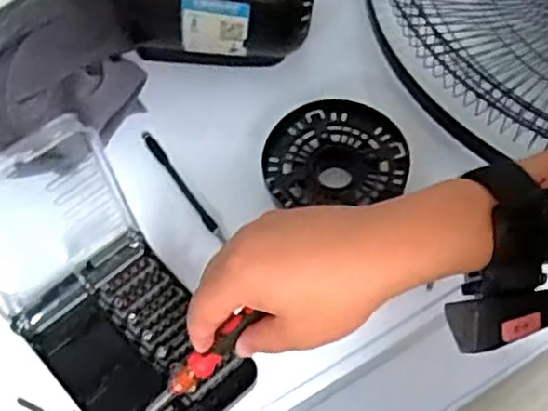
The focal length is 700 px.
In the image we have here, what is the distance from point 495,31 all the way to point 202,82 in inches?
10.38

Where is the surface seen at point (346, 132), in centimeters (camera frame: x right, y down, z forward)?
(5.9, -5.9, 57.4)

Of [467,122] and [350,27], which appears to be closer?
[467,122]

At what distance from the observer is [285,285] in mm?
353

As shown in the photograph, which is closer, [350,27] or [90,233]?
[90,233]

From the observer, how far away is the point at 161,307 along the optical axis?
20.13 inches

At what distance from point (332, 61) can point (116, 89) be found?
0.658 ft

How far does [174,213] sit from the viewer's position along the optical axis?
0.566 metres

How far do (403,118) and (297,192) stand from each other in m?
0.144

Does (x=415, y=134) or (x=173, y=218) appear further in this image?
(x=415, y=134)

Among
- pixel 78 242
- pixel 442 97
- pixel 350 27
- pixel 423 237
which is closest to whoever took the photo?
pixel 423 237

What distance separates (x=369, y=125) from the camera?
575 mm

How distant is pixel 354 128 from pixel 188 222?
0.506 feet

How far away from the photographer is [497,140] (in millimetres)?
567

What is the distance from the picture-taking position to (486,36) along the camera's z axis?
24.10 inches

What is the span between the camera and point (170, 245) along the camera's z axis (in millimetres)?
560

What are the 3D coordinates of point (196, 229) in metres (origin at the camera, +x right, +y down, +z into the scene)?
(-0.061, 0.019, 0.558)

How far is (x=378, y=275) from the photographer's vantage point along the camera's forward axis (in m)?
0.351

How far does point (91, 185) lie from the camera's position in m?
0.533

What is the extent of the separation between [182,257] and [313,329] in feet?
0.708

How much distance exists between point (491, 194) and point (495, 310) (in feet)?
0.212

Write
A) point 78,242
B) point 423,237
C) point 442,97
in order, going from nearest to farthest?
point 423,237 < point 78,242 < point 442,97

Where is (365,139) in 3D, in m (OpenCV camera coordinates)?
(0.074, -0.053, 0.570)
